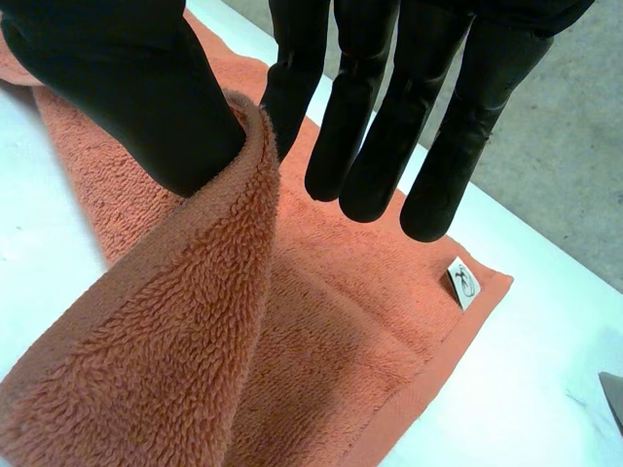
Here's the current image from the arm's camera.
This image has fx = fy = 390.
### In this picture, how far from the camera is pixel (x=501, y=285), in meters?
It's 0.323 m away.

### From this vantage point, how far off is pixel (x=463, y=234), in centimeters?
Close to 40.7 cm.

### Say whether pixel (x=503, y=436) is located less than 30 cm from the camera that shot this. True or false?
True

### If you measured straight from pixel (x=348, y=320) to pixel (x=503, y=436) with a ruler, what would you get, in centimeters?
Just about 10.4 cm.

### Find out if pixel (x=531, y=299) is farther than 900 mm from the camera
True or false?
False

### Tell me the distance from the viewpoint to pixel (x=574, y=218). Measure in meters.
Approximately 0.570 m.

